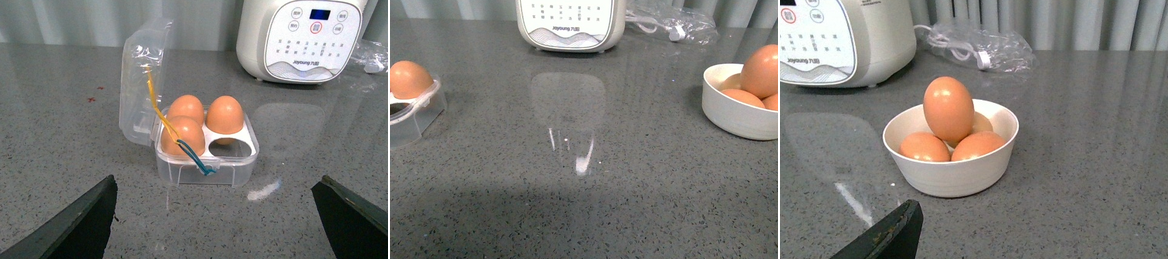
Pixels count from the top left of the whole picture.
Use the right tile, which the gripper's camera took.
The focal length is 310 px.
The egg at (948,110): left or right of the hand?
Left.
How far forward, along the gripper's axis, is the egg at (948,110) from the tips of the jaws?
155 millimeters.
